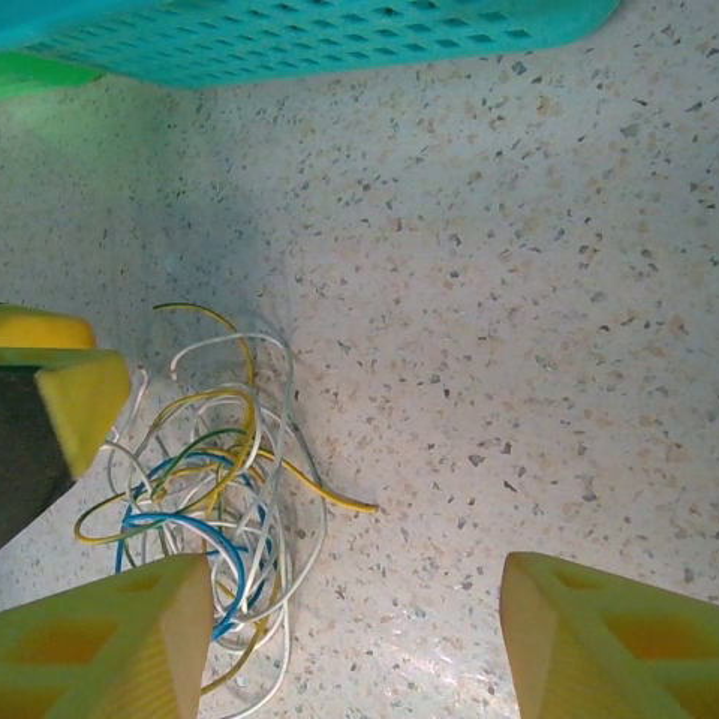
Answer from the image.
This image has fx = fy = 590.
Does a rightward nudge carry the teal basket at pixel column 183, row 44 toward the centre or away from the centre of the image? Toward the centre.
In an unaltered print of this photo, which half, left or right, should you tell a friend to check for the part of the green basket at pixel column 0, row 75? Left.
